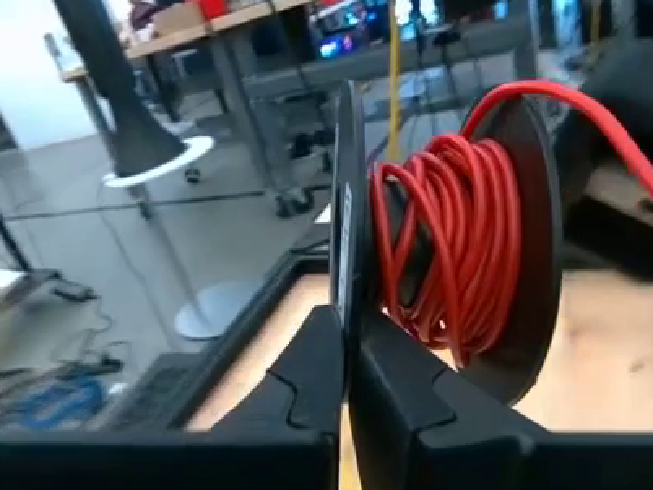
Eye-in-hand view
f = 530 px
pre-approach fingertip alignment for the black reel at (509, 250): right by 3.4 cm, up by 1.6 cm
the black reel at (509, 250) depth (from camera): 10.8 cm
